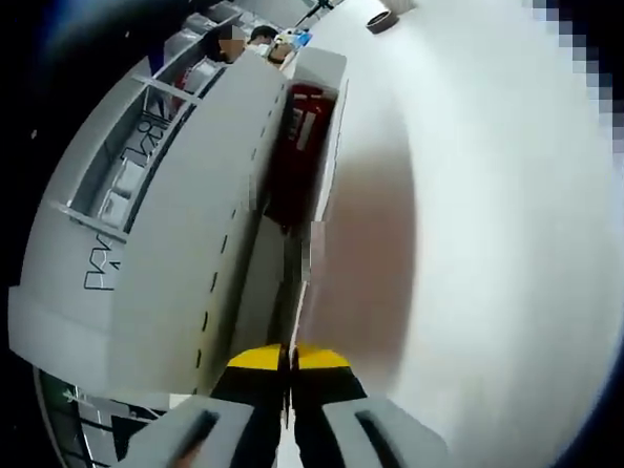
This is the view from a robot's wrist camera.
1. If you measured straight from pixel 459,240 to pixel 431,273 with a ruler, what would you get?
~3.0 centimeters
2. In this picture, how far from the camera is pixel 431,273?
~13.5 centimeters
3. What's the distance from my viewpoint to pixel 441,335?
~11.2 centimeters
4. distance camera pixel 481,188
~12.2 centimeters
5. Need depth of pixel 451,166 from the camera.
~14.6 centimeters
